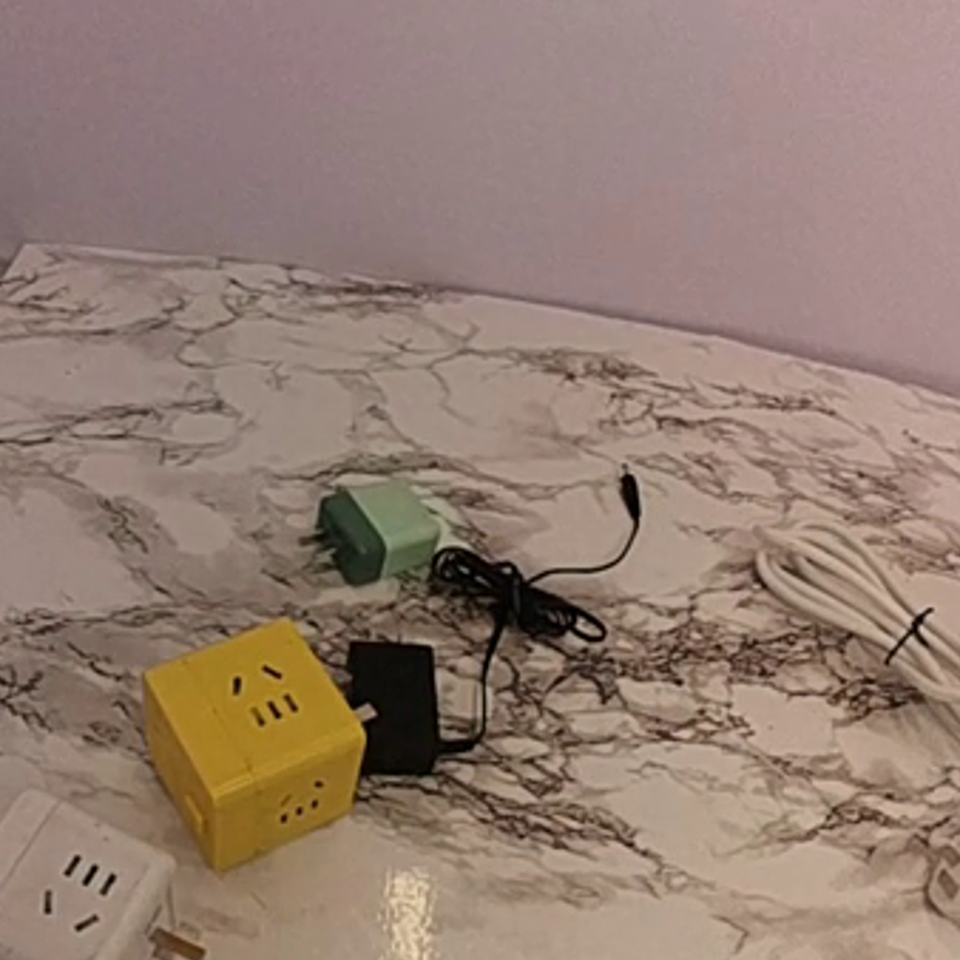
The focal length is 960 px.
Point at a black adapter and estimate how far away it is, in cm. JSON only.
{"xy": [390, 674], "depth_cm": 38.3}
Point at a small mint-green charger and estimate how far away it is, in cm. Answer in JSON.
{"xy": [379, 532], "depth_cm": 43.0}
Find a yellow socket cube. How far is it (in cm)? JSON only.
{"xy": [251, 725], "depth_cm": 31.3}
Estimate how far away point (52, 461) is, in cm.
45.1
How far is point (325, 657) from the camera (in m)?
0.41
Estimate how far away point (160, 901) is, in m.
0.27
